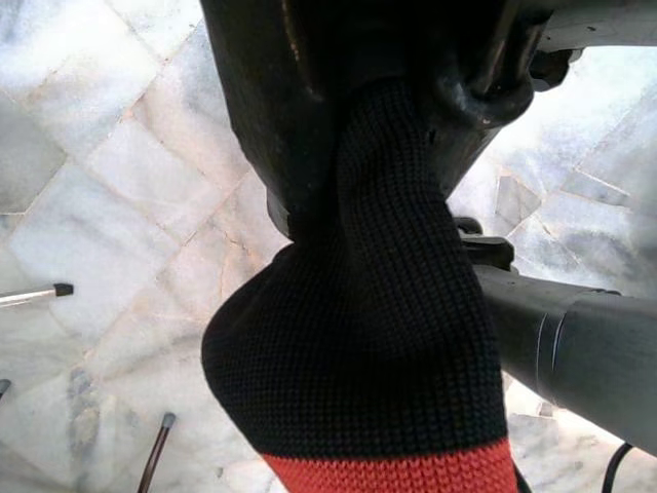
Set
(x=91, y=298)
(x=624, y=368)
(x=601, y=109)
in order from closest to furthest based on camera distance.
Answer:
(x=624, y=368)
(x=601, y=109)
(x=91, y=298)

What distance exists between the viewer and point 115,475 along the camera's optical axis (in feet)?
3.243

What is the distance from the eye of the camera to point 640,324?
0.741ft

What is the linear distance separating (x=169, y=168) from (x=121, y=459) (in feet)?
2.328

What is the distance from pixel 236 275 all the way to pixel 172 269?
0.424 ft

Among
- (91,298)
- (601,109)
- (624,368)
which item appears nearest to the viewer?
(624,368)

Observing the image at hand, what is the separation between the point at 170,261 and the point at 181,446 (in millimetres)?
467

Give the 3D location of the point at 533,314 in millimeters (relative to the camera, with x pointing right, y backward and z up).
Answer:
(143, -288, -44)

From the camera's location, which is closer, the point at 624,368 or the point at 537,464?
the point at 624,368

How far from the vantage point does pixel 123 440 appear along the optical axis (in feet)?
3.152

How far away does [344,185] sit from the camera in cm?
6.1

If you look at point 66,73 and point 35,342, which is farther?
point 35,342

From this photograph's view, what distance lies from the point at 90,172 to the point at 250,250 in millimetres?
342

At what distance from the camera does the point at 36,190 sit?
808mm

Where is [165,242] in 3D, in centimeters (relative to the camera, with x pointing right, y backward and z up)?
(-32.8, -82.2, 1.8)

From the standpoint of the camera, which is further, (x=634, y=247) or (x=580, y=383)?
(x=634, y=247)

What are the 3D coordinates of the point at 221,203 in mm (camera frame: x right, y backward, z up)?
(-211, -800, 94)

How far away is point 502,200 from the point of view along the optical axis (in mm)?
771

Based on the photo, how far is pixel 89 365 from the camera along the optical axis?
90.8 centimetres

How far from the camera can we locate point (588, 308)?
25.9 cm

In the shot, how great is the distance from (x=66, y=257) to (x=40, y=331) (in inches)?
7.53

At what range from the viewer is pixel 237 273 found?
0.843 m

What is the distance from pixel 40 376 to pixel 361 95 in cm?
112.7
